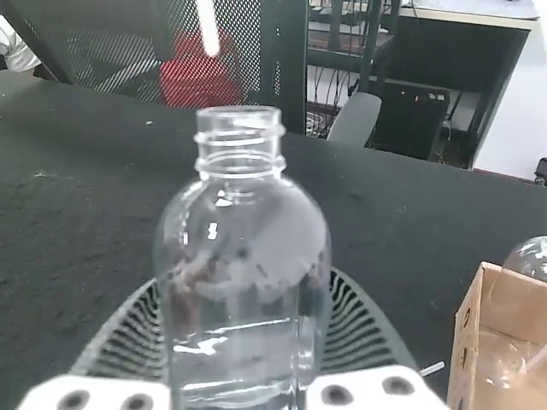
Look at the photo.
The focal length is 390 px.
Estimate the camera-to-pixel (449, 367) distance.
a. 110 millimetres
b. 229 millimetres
b. 229 millimetres
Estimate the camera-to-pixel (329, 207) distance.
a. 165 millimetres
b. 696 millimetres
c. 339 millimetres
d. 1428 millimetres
c. 339 millimetres
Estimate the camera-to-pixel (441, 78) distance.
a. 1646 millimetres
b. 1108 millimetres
a. 1646 millimetres
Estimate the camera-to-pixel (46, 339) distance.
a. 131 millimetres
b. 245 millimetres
b. 245 millimetres
